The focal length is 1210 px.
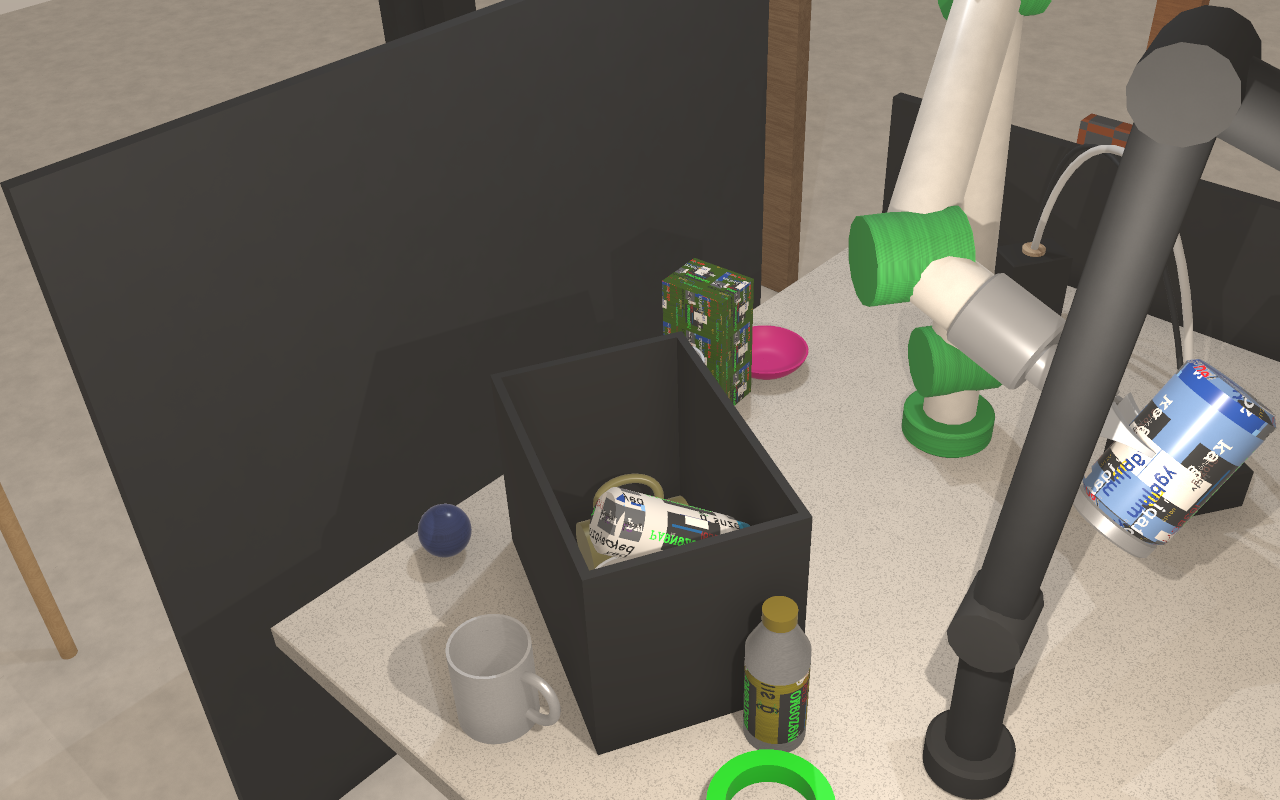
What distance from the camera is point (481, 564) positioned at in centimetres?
128.6

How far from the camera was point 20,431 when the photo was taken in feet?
8.514

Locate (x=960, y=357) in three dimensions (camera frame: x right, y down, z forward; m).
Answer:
(0.352, -0.047, 1.332)

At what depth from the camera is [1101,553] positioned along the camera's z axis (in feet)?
4.156

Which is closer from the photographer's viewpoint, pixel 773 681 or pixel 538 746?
pixel 773 681

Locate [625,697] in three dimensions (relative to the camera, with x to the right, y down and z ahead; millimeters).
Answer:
(-13, 258, 1054)

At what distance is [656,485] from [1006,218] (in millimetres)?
743

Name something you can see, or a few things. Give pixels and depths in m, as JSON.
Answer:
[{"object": "ball", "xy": [444, 530], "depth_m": 1.261}, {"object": "jar", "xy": [1183, 464], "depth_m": 0.932}]

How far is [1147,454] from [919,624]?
0.336m

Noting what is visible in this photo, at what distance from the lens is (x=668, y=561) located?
976mm

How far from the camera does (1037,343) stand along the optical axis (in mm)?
981

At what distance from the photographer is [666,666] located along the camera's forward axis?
3.441ft

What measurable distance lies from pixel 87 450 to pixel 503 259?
1.356m

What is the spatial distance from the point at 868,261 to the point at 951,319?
0.085m

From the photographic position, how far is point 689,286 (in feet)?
4.613

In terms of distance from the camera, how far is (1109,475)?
3.166 feet

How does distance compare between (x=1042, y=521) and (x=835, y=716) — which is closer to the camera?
(x=1042, y=521)

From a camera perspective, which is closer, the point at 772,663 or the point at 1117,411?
the point at 1117,411
